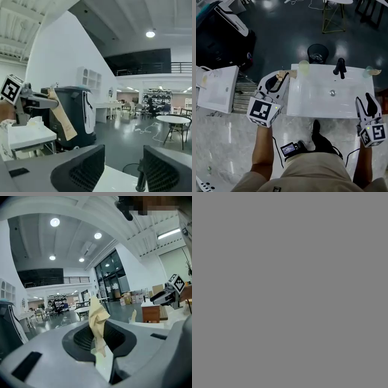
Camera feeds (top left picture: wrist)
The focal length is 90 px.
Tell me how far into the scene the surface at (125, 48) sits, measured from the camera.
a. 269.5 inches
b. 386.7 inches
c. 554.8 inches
a

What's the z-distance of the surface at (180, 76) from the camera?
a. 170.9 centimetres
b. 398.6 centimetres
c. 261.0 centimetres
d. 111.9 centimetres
b

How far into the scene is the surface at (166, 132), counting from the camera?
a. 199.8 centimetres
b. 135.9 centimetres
a

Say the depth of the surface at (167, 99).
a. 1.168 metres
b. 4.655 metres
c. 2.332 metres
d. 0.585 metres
b

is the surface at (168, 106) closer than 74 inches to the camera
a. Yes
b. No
b

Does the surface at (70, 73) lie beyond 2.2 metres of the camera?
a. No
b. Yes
b

